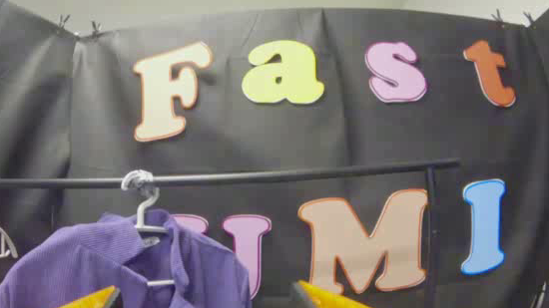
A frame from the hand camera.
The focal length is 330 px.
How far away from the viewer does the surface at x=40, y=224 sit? 664 mm.
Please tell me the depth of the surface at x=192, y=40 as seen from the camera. 963 mm.
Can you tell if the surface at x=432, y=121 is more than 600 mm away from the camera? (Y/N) Y.
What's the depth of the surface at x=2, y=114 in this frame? 596 mm.
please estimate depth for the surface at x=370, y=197 775 mm.
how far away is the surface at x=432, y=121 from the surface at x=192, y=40 801 mm.
